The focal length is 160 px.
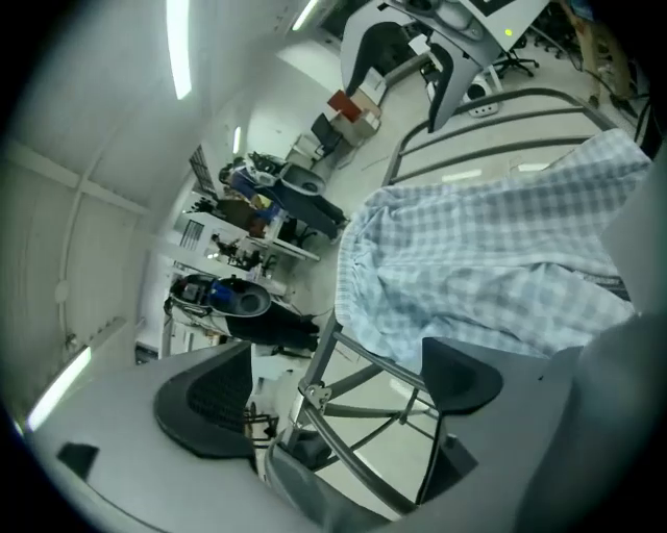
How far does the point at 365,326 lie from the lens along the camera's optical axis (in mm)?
184

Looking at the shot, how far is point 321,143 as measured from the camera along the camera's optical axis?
2409mm

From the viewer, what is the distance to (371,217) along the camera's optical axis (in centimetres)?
26.0

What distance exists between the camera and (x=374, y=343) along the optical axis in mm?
171

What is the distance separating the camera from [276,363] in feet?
4.738

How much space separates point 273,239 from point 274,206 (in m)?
0.479

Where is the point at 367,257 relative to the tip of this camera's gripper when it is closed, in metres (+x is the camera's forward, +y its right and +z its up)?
(0.112, 0.034, 0.065)

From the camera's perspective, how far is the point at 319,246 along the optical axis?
2455 millimetres

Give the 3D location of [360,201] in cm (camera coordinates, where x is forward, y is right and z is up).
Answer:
(199.4, 28.9, 85.7)

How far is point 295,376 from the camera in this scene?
1748mm

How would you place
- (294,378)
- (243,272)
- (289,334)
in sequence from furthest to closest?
(243,272)
(294,378)
(289,334)

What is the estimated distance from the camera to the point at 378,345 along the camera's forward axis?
0.168 m

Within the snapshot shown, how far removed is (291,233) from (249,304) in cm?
176.4

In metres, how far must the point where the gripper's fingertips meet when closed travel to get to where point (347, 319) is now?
0.091

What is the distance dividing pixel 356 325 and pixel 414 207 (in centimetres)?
19.3

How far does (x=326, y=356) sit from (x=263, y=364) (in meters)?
1.706

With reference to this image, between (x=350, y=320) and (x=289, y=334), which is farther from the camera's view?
(x=289, y=334)

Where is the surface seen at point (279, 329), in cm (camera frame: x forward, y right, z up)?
(127.2, -51.0, -55.9)

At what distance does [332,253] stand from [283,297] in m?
1.518

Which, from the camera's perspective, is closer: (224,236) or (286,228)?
(286,228)

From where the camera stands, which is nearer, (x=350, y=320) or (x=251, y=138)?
(x=350, y=320)

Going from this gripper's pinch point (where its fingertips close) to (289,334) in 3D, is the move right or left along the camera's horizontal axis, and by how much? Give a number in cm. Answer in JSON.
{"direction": "left", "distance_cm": 45.0}

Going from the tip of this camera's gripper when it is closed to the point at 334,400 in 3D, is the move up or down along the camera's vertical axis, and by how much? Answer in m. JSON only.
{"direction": "down", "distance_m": 1.171}

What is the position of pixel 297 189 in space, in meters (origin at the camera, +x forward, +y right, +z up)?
(1.417, -0.396, 0.739)

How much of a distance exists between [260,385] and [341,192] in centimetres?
400.9

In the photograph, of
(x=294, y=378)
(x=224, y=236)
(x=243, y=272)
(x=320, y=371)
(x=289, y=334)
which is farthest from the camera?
(x=224, y=236)

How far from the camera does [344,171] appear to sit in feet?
9.195
